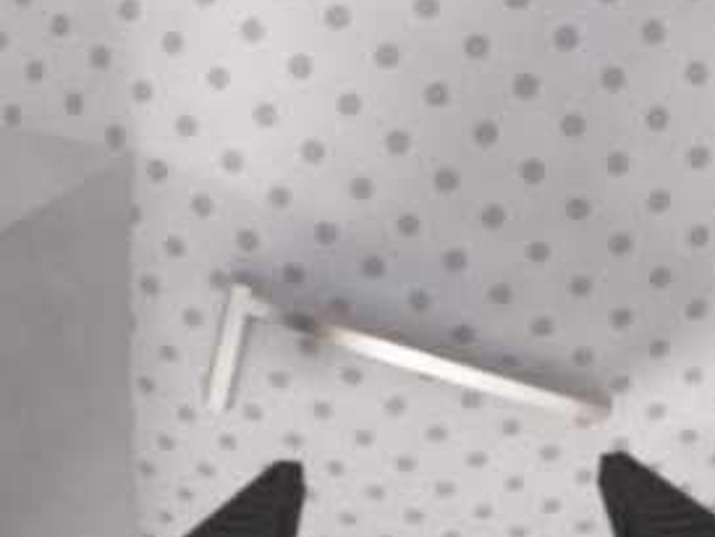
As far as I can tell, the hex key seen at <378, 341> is 148 millimetres from the camera.
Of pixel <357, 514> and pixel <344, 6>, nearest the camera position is pixel <344, 6>.
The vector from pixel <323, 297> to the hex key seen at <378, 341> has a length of 16 millimetres.
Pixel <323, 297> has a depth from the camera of 153 millimetres.
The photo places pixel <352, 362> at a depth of 158 millimetres.
